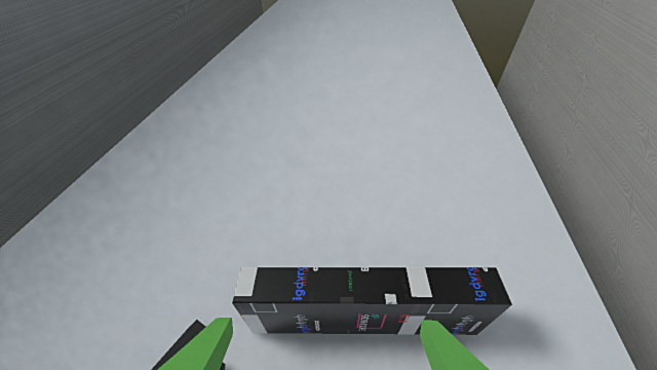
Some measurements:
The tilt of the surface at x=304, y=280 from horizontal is 0 deg.
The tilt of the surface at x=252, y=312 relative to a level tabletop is 90 deg.
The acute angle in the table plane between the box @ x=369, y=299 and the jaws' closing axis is 0 deg.
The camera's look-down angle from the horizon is 46 deg.
